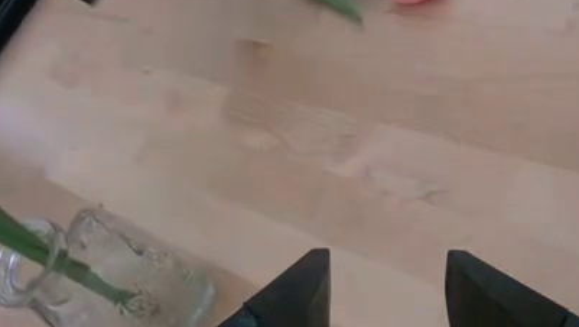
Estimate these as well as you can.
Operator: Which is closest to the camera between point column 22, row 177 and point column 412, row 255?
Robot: point column 412, row 255
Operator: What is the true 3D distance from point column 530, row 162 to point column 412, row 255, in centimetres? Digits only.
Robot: 9.2
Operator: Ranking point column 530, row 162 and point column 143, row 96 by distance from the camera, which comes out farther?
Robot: point column 143, row 96
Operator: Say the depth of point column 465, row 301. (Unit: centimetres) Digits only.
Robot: 8.6
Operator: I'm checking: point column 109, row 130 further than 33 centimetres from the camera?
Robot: yes
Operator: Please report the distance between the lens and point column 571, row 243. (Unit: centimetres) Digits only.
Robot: 24.2
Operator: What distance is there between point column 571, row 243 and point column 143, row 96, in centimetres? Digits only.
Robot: 38.3
